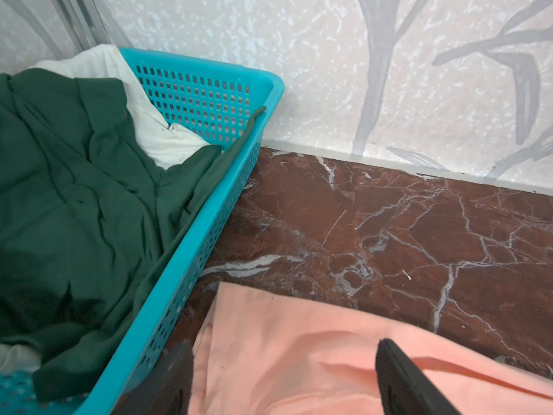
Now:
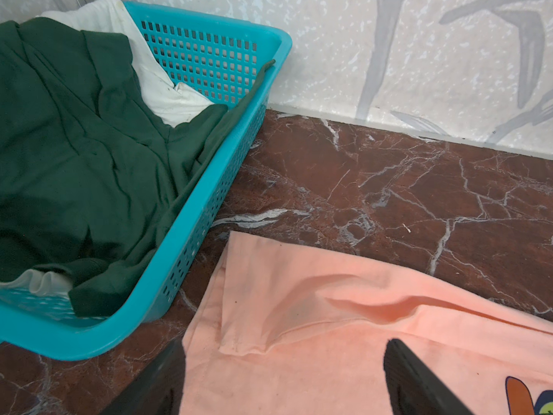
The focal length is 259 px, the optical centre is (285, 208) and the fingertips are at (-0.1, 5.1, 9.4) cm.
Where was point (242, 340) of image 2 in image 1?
[228, 414]
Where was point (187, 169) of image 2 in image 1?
[174, 221]
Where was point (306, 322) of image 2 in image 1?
[298, 393]
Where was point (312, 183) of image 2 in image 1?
[306, 226]
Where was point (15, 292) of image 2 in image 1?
out of view
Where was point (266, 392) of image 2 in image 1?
out of view
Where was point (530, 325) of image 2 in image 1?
[547, 393]
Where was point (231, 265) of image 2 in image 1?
[219, 322]
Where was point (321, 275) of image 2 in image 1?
[315, 332]
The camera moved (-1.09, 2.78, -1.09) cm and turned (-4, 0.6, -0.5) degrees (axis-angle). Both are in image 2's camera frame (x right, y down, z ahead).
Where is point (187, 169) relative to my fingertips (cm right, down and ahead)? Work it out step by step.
Same point in image 1: (174, 221)
Lens distortion: small, but non-square pixels can throw off triangulation
Depth by eye ≈ 25.0 cm
Right of the camera ≈ -9.5 cm
Down from the camera ≈ -3.5 cm
From the fingertips = (right, down, depth) - fingertips = (-9.5, -3.5, 25.0) - (-0.1, 5.1, 9.4) = (-9.4, -8.6, 15.6) cm
Between the fingers? no
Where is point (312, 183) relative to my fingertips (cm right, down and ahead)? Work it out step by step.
Same point in image 1: (306, 226)
Lens distortion: small, but non-square pixels can throw off triangulation
Depth by eye ≈ 32.6 cm
Right of the camera ≈ 3.3 cm
Down from the camera ≈ -2.9 cm
From the fingertips = (right, down, depth) - fingertips = (3.3, -2.9, 32.6) - (-0.1, 5.1, 9.4) = (3.4, -8.0, 23.2) cm
Between the fingers? no
